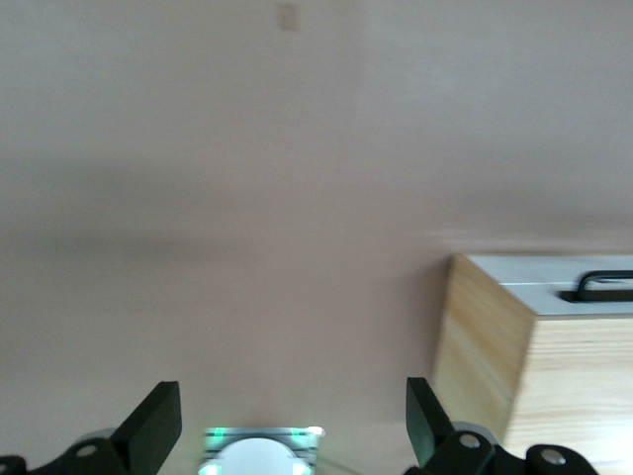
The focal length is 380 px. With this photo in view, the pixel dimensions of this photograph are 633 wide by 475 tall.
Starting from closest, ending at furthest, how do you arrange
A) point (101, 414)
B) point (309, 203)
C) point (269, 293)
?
point (309, 203) < point (269, 293) < point (101, 414)

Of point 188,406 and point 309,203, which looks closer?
point 309,203

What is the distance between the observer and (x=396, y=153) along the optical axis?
533mm

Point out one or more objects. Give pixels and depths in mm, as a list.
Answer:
- cabinet [495,367]: 475 mm

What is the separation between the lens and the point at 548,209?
1.924 feet

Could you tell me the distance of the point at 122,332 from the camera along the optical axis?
0.578m

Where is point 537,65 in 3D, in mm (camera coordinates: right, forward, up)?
(294, 513, 238)

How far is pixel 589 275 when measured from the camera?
0.442 m

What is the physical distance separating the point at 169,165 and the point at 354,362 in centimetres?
42.1

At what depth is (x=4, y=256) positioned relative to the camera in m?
0.522

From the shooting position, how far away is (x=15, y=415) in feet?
1.992

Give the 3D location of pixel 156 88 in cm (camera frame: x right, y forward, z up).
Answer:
(-20.3, 47.4, 19.1)

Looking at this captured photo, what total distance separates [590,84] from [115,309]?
75.2 cm

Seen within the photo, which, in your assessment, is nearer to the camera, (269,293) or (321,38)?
(321,38)

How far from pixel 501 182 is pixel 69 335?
68.5 cm

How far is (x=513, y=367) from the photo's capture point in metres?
0.436

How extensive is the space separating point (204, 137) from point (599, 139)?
56.4cm

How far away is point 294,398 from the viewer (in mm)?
655
